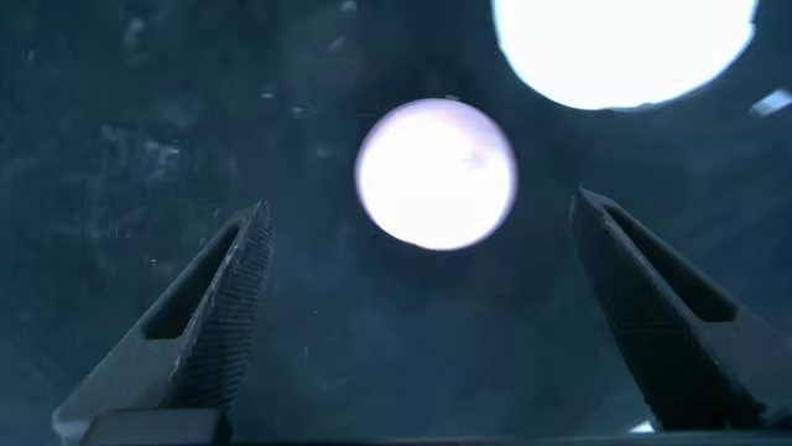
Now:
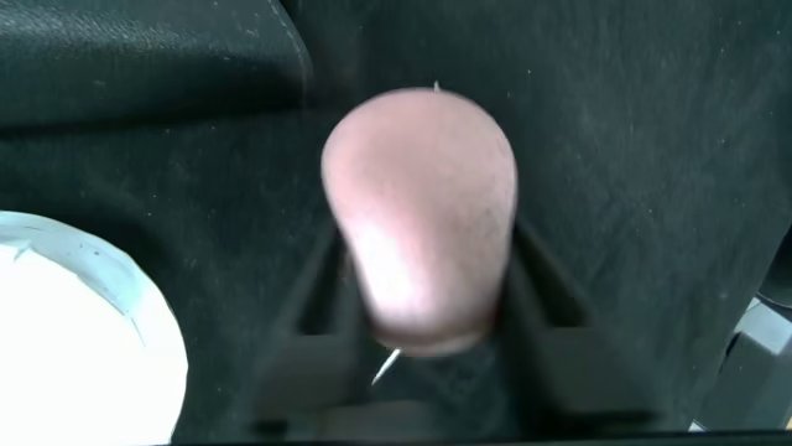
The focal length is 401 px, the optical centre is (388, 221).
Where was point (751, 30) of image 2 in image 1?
out of view
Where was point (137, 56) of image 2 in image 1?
out of view
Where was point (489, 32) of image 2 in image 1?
out of view
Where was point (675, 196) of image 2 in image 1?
out of view
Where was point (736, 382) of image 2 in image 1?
out of view
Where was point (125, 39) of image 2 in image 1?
out of view
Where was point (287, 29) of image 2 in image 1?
out of view
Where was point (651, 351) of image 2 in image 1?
out of view
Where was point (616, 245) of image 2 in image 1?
out of view
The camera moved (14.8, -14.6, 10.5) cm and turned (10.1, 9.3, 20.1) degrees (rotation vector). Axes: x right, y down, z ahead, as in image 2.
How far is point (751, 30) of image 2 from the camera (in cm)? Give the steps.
Same point in image 1: out of view, so can't triangulate
Estimated depth ≈ 23.3 cm
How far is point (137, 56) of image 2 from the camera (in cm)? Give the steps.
Same point in image 1: out of view, so can't triangulate
Estimated depth ≈ 9.2 cm
